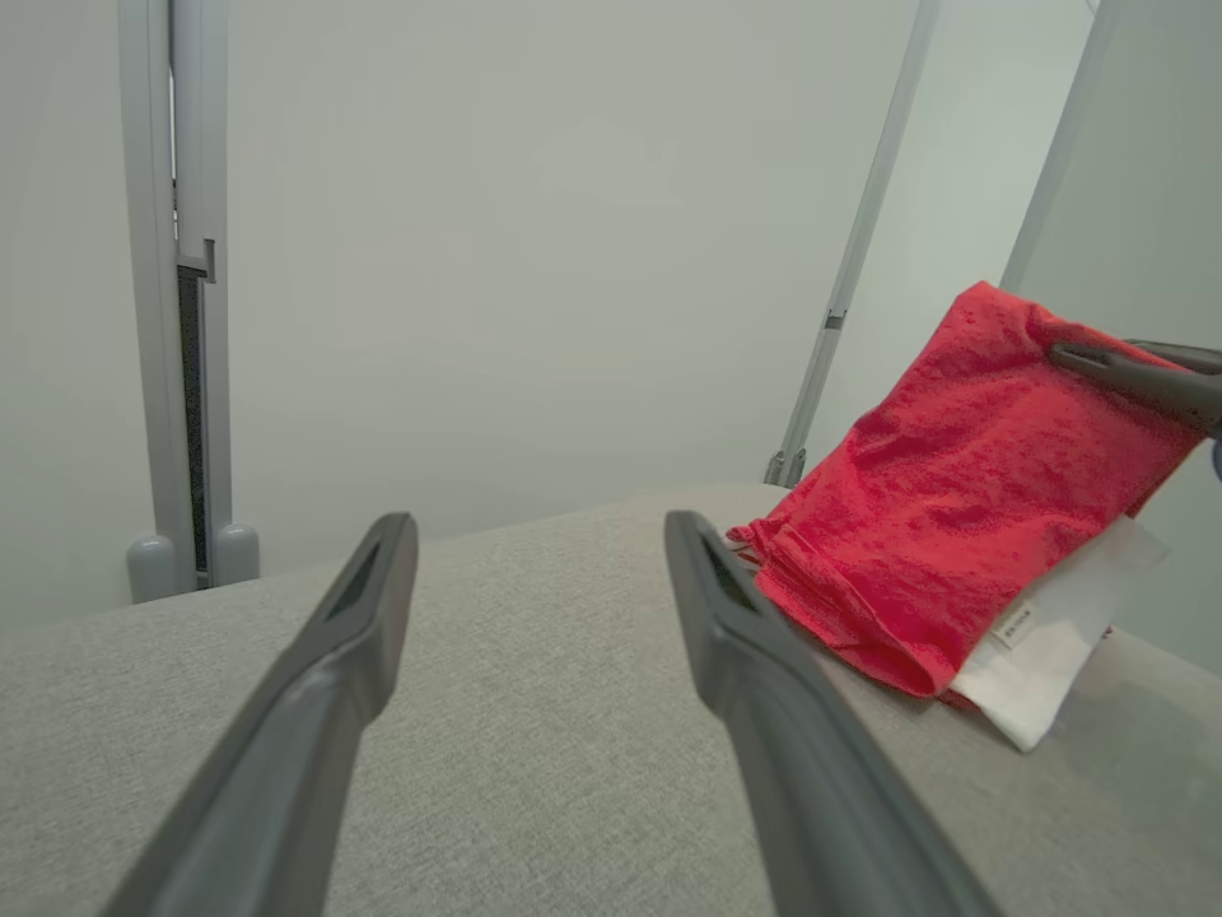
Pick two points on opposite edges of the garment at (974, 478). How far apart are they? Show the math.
Real size ≈ 20.5 cm
Endpoints: (819, 637), (1112, 338)
Size in pixels = sqrt((1112 - 819)^2 + (637 - 338)^2) = 419 px
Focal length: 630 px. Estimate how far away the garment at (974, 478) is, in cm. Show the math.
Depth = focal length * real size / size in pixels = 630 * 20.5 / 419 = 30.8 cm
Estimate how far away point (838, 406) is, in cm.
124.7
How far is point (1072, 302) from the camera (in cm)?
95.8
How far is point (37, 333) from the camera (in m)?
0.45
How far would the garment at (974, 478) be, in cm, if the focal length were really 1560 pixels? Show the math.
Depth = focal length * real size / size in pixels = 1560 * 20.5 / 419 = 76.3 cm
